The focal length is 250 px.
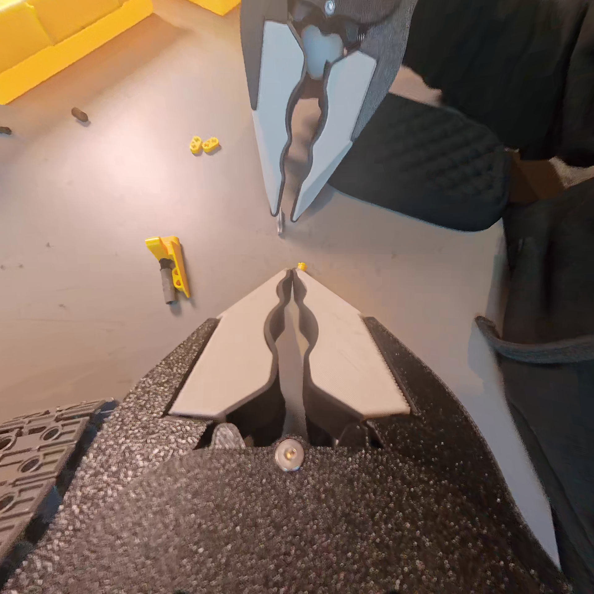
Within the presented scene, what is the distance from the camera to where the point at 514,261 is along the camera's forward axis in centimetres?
20.4

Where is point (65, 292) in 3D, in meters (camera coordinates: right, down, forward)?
(-0.149, -0.003, 0.160)

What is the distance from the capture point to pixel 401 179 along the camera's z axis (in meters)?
0.20

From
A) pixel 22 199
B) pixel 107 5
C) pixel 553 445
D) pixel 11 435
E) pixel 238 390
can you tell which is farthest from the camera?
pixel 107 5

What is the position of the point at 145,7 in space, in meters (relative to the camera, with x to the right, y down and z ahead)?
(-0.155, -0.297, 0.256)

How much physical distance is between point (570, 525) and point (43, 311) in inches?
13.23

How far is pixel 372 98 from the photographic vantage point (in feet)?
0.49

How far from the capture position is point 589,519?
0.13 m

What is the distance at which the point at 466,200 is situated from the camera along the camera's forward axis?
0.677 ft

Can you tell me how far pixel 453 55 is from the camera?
0.700 feet

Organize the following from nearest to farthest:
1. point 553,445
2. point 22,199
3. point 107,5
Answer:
point 553,445, point 22,199, point 107,5

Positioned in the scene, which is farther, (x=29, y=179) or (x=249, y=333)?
(x=29, y=179)

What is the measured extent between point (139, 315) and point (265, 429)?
0.11 meters

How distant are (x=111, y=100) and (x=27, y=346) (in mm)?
215

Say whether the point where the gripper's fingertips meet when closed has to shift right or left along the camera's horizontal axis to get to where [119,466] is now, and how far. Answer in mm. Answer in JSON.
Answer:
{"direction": "left", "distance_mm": 38}

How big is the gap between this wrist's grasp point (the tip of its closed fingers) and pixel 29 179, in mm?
212

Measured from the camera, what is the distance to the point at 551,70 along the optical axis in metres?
0.20

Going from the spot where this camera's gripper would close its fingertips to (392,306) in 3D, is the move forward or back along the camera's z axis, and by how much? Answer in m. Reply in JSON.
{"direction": "forward", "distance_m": 0.035}

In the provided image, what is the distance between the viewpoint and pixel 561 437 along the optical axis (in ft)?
0.47

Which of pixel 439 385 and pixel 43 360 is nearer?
pixel 439 385

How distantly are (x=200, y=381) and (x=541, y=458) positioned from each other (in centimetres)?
21.4

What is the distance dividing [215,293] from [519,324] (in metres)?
0.21

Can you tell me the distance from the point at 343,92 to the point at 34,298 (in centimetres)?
22.9

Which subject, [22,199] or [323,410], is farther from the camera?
[22,199]

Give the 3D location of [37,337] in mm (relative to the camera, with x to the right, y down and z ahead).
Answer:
(-155, 25, 149)

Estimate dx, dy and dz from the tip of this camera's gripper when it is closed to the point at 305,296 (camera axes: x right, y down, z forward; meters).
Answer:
(0.004, 0.014, -0.042)

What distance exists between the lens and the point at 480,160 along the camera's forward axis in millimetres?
225
